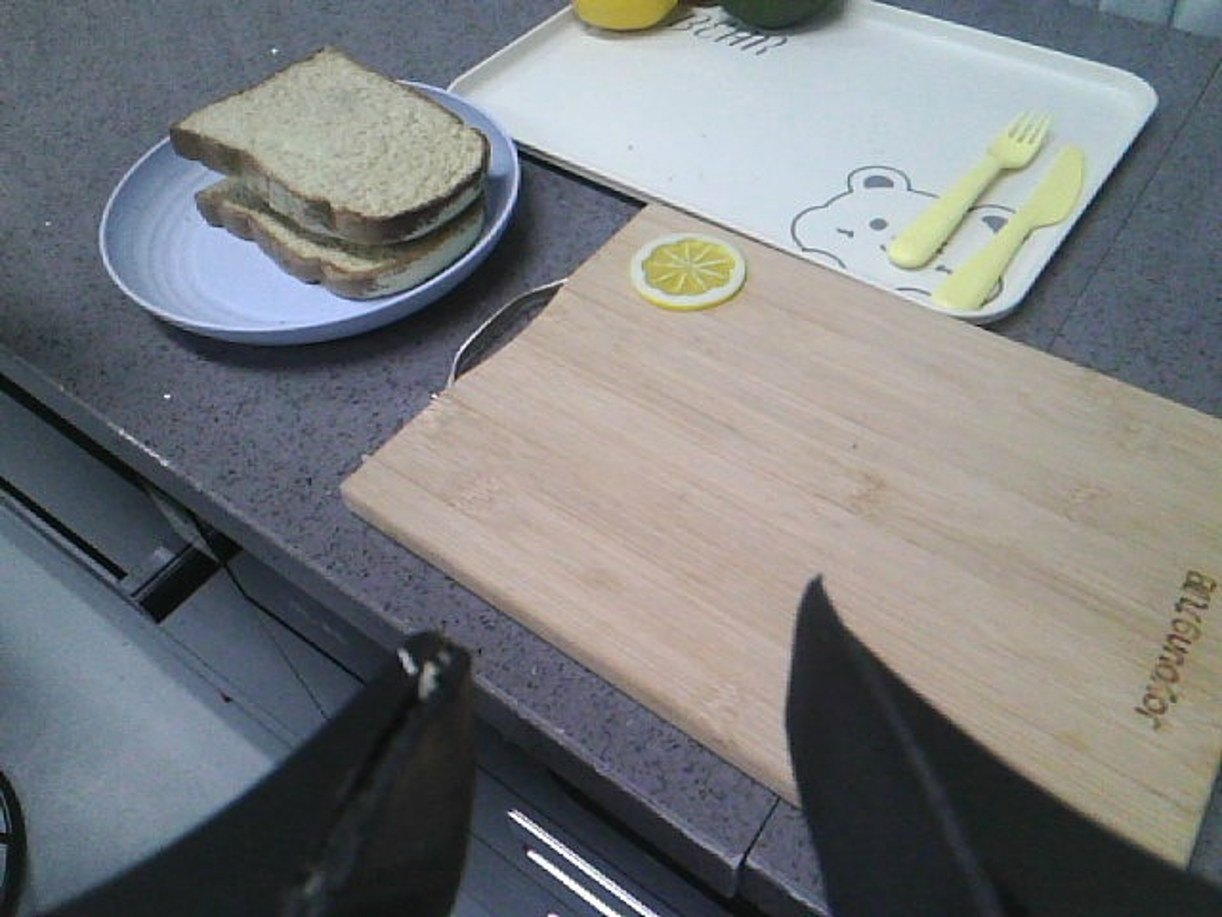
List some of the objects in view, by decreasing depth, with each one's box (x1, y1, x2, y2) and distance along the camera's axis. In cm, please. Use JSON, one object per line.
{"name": "white tray", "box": [451, 0, 1157, 323], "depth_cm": 57.1}
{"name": "yellow plastic fork", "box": [888, 113, 1050, 269], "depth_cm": 54.9}
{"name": "yellow plastic knife", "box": [932, 147, 1085, 311], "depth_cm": 51.6}
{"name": "light blue plate", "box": [99, 84, 519, 346], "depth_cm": 51.4}
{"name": "bread sandwich", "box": [170, 48, 491, 298], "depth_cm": 47.5}
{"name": "lemon slice", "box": [630, 233, 747, 311], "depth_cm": 47.4}
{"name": "wooden cutting board", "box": [344, 206, 1222, 864], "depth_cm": 36.6}

